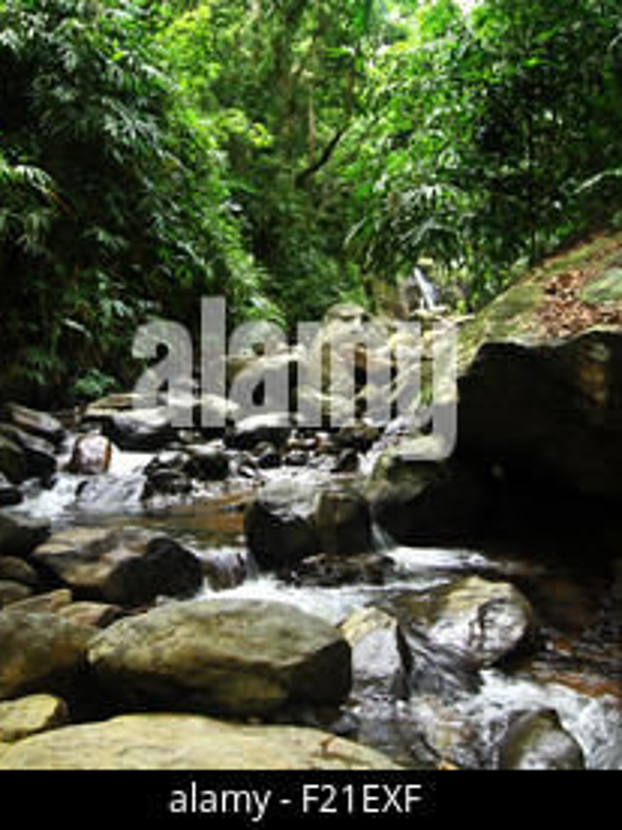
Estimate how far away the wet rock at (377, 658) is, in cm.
229.7
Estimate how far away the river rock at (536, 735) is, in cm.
177.2
